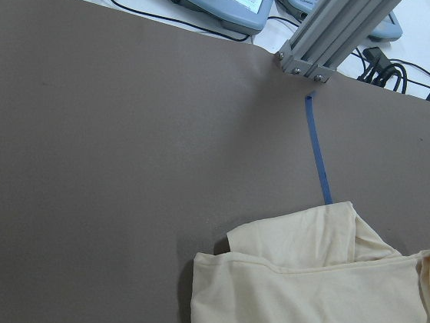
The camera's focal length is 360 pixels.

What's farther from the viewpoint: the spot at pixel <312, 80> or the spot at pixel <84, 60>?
the spot at pixel <312, 80>
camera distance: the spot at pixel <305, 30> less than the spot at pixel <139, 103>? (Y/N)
N
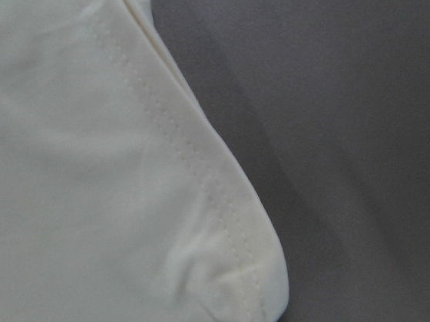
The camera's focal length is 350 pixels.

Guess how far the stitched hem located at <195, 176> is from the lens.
approx. 5.6 inches
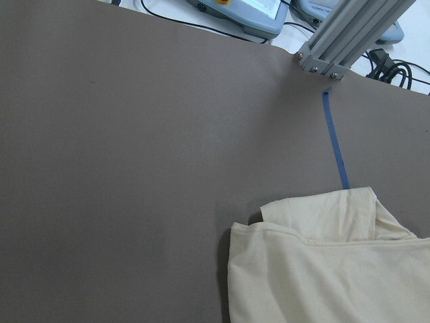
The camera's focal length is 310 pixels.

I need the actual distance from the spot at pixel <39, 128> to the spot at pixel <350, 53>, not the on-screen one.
approx. 14.3 inches
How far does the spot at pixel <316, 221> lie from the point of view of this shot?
approx. 11.8 inches
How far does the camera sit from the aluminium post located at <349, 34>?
approx. 14.5 inches
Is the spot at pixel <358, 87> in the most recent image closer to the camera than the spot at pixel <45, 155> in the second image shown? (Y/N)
N
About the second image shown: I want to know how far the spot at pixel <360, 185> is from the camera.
approx. 6.0 inches
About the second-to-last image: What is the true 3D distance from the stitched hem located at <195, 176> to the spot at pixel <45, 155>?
approx. 2.4 inches
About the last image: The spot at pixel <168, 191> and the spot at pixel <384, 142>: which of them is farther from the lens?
the spot at pixel <384, 142>
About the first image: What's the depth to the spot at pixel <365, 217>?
approx. 14.8 inches
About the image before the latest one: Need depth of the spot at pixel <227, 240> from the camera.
approx. 5.5 inches
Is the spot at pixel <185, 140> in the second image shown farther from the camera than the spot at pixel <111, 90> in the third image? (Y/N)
N
